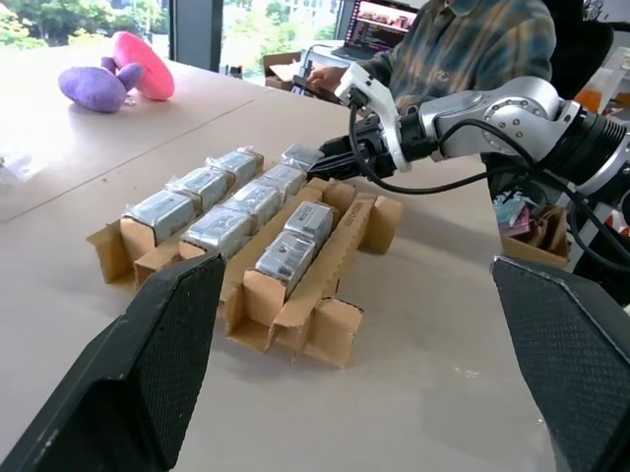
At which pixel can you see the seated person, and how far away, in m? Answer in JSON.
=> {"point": [464, 43], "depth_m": 0.854}
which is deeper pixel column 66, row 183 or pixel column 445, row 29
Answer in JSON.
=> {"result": "pixel column 445, row 29"}
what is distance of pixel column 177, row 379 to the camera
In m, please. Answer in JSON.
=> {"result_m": 0.073}
